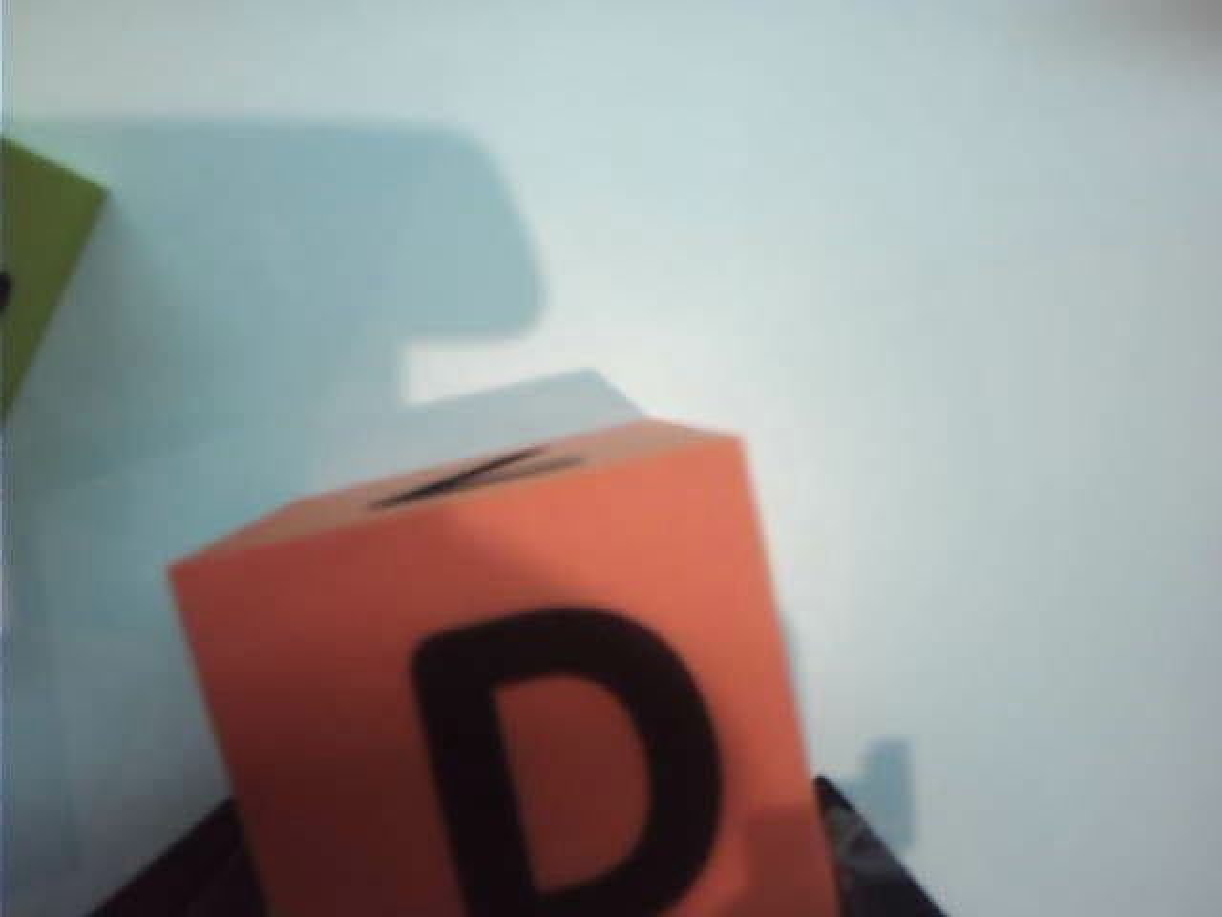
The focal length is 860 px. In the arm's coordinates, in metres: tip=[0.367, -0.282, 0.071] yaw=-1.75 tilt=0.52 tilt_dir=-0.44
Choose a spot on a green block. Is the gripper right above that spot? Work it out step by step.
Green block: at (52, 205)
Where the gripper would land: (542, 808)
Error right in the image ≈ -0.060 m
Error up in the image ≈ 0.066 m
Image right, in the arm's axes = (cos(yaw), sin(yaw)) = (cos(-1.75), sin(-1.75)) = (-0.178, -0.984)
Image up, in the arm's axes = (-sin(yaw), cos(yaw)) = (0.984, -0.178)
Move = error right * image right + error up * image up = -0.060 * (-0.178, -0.984) + 0.066 * (0.984, -0.178) = (0.076, 0.047) m
Goal = tip + move = (0.367, -0.282) + (0.076, 0.047) = (0.443, -0.235) m
Distance to move = sqrt(0.076^2 + 0.047^2) = 0.089 m
Lined up (within 0.02 m)? 0.089 >= 0.02, so no
